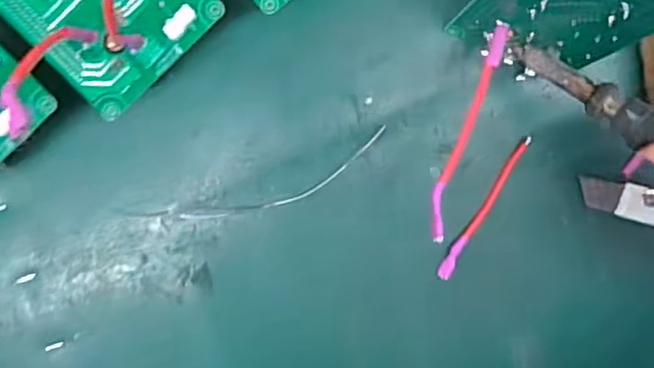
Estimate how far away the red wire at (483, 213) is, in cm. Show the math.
Edge pixels: (525, 136), (439, 278)
Actual span ~ 10.2 cm
Span in pixels = sqrt((525 - 439)**2 + (278 - 136)**2) = 166 px
Focal length ~ 600 px
Distance = focal length * actual span / span in pixels = 600 * 10.2 / 166 = 36.9 cm
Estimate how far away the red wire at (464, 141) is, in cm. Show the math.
Edge pixels: (500, 23), (432, 234)
Actual span ~ 11.4 cm
Span in pixels = sqrt((500 - 432)**2 + (234 - 23)**2) = 222 px
Distance = focal length * actual span / span in pixels = 600 * 11.4 / 222 = 30.8 cm
